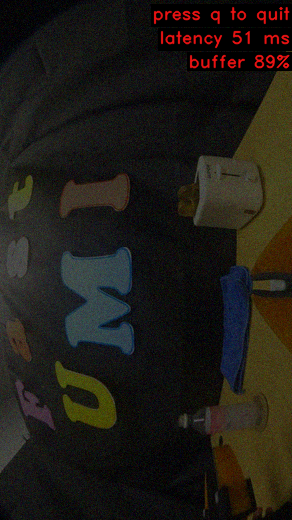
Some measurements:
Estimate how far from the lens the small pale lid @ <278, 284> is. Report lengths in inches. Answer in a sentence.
It's 3.6 inches away.
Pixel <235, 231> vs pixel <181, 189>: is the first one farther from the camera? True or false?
true
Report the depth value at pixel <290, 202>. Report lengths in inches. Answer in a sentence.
Pixel <290, 202> sits about 10.2 inches away.
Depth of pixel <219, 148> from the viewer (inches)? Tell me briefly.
Maybe 23.6 inches.
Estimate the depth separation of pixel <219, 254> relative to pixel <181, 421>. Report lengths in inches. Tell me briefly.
12.5 inches behind.
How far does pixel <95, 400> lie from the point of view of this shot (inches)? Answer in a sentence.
It's about 24.6 inches away.
